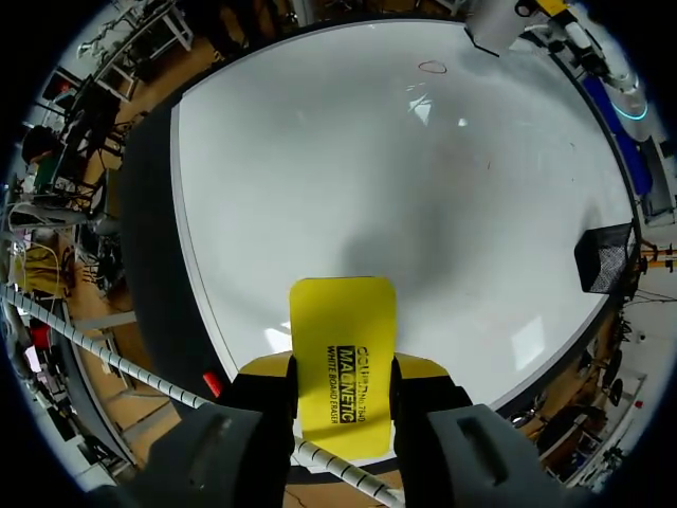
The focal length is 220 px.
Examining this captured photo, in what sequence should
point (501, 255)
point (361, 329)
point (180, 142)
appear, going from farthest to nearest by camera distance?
point (180, 142)
point (501, 255)
point (361, 329)

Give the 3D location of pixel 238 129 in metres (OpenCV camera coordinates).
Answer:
(-0.121, -0.149, 0.205)

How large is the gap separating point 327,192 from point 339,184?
0.013 m

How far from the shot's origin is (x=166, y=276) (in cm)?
20.5

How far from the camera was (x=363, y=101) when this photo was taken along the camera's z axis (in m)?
0.198

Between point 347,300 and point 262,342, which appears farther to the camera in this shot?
point 262,342

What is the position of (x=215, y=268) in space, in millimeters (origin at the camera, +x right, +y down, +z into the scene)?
(-130, 9, 199)

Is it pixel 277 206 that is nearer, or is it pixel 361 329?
pixel 361 329

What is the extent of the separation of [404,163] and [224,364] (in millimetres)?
274

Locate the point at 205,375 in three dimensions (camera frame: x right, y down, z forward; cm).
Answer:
(-15.8, 13.3, 19.4)

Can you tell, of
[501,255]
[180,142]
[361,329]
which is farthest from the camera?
[180,142]

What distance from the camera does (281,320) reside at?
0.193 metres

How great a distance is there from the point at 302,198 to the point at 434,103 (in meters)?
0.187

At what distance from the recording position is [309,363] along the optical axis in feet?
0.315

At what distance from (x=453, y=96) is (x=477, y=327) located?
10.38 inches

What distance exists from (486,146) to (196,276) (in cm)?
34.7

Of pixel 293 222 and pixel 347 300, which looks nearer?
pixel 347 300

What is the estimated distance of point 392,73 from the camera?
198mm

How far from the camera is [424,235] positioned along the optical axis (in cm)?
18.9

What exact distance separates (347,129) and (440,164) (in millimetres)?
99

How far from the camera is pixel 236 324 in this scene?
7.68 inches

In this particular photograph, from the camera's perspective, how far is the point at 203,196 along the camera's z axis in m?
0.203

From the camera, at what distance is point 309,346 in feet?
0.318
